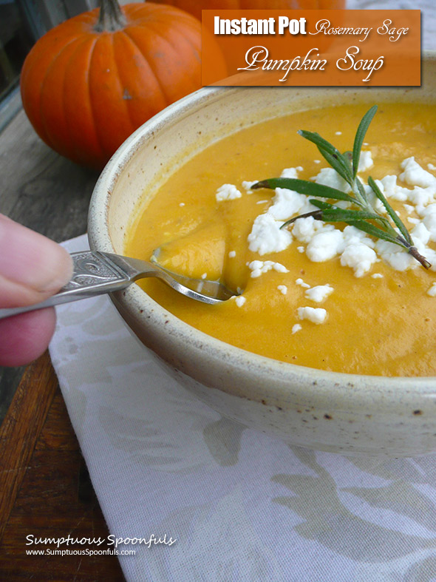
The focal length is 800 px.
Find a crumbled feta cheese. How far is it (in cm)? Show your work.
Position in the image: (268, 235)
Edges: (251, 229), (290, 243)
Size in the image = √((290 - 251)² + (243 - 229)²) = 41 px
Real size ≈ 1.3 cm
Depth = focal length × real size / size in the image = 800 × 1.3 / 41 = 25.4 cm
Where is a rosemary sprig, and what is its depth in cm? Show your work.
Position in the image: (355, 198)
Edges: (298, 133), (430, 265)
Size in the image = √((430 - 298)² + (265 - 133)²) = 187 px
Real size ≈ 5.7 cm
Depth = focal length × real size / size in the image = 800 × 5.7 / 187 = 24.4 cm
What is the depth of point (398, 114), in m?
0.31
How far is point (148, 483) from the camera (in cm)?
23.7
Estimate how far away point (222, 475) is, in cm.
23.6
